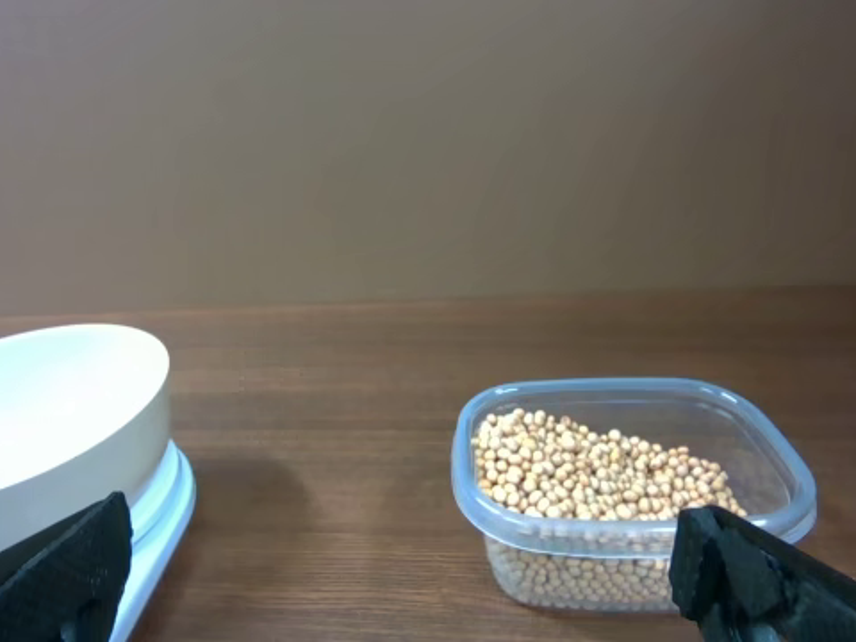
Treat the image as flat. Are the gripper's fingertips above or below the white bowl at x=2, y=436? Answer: In the image, the gripper's fingertips are below the white bowl at x=2, y=436.
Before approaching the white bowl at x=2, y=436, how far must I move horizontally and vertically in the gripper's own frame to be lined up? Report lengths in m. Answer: You'd move 0.261 metres to the left and 0.146 metres down.
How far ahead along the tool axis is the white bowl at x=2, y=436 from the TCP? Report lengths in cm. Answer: About 22.6 centimetres along the axis.
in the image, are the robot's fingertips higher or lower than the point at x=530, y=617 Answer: The robot's fingertips are higher in the image.
